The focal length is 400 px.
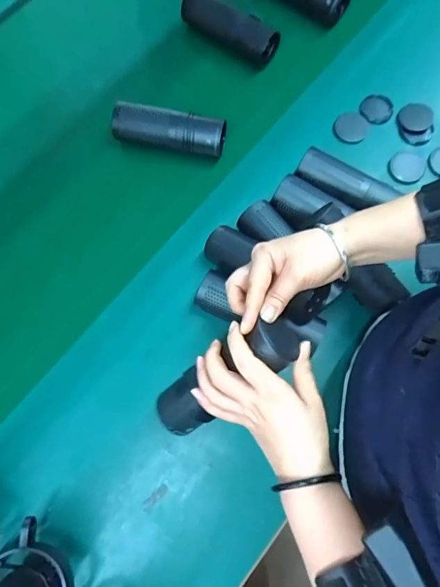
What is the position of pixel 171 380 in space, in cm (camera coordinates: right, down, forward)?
(-6.5, 11.6, 53.7)

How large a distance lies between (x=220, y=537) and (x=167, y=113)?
0.57 meters

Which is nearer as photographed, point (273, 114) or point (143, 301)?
point (143, 301)

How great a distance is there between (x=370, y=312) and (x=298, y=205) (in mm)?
170

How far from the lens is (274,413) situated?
1.142 feet

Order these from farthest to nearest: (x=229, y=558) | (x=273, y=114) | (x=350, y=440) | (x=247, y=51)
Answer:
(x=273, y=114) → (x=247, y=51) → (x=229, y=558) → (x=350, y=440)

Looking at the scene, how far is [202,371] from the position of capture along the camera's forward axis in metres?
0.38

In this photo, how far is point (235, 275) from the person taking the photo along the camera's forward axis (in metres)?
0.40

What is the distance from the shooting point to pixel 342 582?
0.29 meters

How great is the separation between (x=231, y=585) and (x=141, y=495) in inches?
5.69

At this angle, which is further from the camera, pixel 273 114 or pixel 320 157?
pixel 273 114

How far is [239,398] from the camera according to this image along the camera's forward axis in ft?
1.20

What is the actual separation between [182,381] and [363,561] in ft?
0.74

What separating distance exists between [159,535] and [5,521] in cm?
18.8

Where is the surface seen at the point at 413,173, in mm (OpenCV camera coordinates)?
(288, -179, 602)

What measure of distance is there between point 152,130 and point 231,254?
0.770 feet

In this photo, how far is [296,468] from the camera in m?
0.34

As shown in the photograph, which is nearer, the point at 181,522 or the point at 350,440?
the point at 350,440

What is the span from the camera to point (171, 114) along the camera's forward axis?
0.59 meters

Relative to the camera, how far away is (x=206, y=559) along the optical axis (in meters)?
0.48

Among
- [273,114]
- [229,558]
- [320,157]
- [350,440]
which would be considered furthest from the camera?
[273,114]

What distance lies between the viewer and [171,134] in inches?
23.09

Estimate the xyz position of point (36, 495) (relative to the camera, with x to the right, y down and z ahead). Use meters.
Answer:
(-0.229, 0.251, 0.503)
